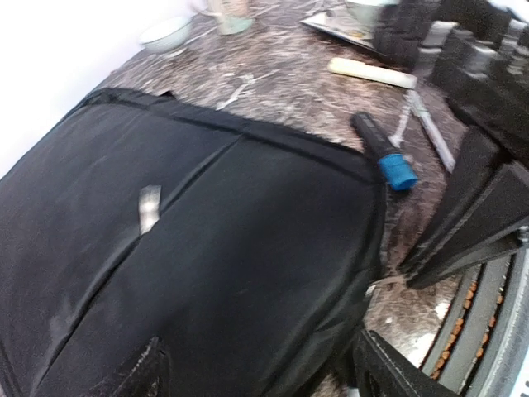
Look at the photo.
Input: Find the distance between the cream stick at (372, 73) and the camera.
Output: 32.6 centimeters
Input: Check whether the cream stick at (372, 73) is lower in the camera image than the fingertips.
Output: no
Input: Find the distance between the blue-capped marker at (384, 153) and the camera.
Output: 25.1 centimeters
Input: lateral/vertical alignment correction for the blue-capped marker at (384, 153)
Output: 11.8 centimeters to the right, 2.6 centimeters up
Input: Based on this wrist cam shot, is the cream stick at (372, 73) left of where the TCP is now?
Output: no
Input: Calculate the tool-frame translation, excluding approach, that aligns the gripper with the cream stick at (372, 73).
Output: 14.7 centimeters to the right, 10.6 centimeters up
